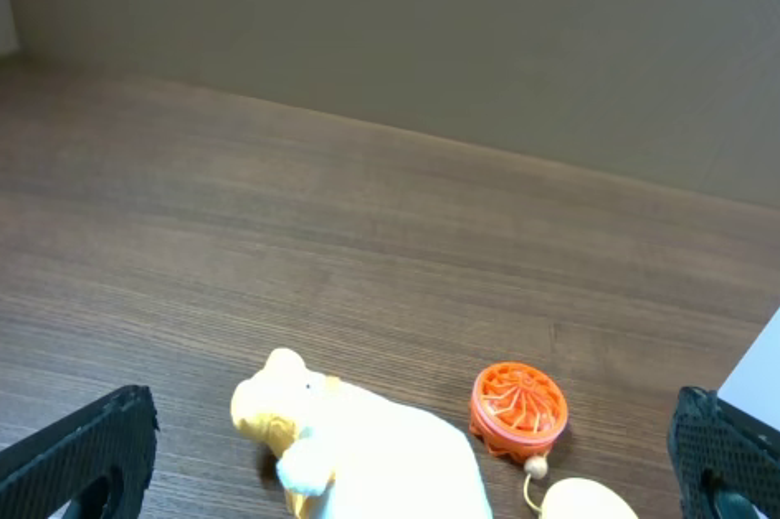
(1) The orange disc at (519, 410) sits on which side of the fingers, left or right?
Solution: From what I can see, right.
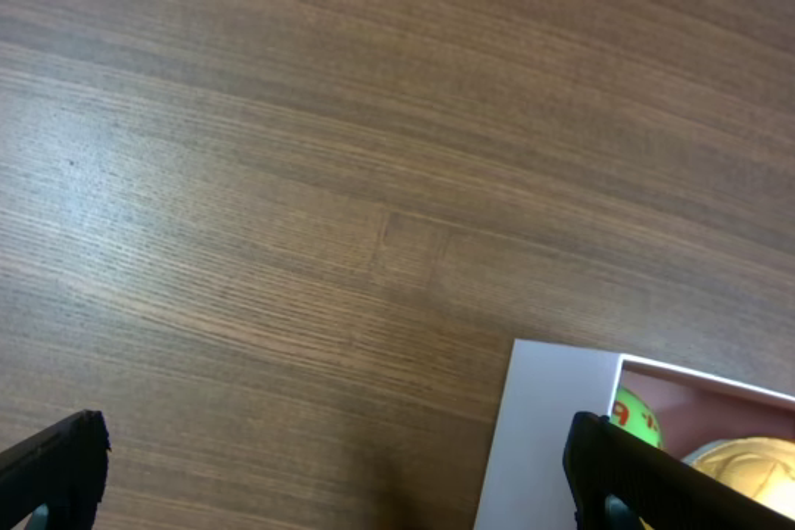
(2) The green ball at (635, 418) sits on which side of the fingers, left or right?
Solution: From what I can see, right.
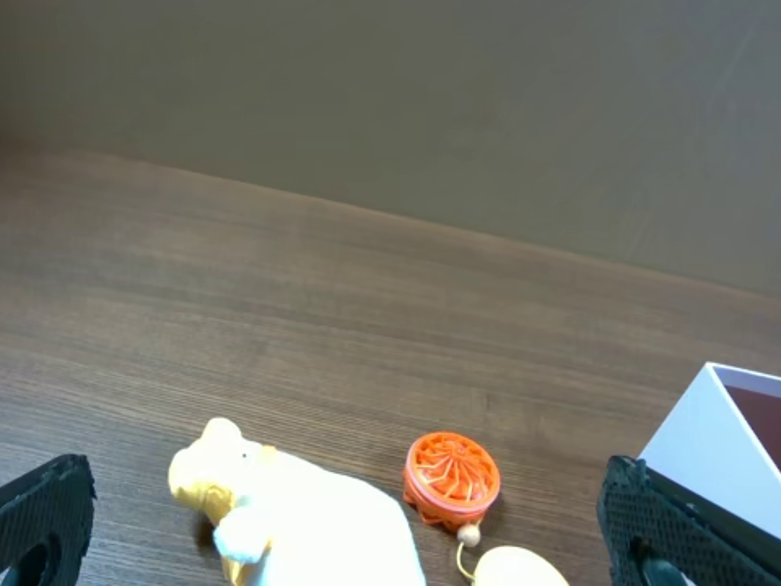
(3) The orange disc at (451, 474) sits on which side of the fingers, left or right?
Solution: From what I can see, right.
